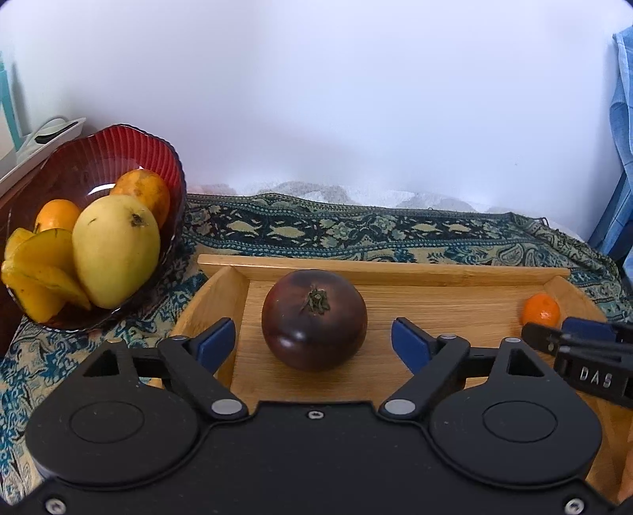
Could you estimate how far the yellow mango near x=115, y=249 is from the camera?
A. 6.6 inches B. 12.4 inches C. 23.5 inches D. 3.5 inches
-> A
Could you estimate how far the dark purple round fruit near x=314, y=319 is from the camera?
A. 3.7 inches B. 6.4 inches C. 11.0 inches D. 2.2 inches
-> B
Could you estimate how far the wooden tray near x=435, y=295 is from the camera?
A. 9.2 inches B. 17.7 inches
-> A
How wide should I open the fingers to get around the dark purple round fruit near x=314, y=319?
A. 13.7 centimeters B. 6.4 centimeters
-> B
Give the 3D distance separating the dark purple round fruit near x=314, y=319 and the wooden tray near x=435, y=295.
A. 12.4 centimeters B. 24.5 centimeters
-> A
